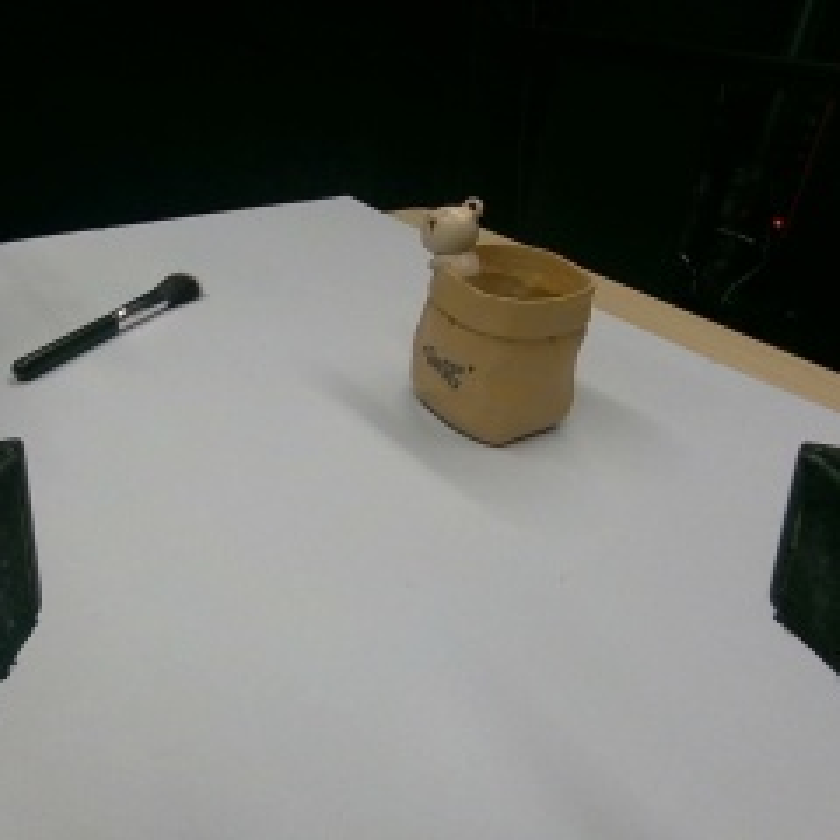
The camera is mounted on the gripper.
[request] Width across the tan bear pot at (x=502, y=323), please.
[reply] Close to 7.5 cm.
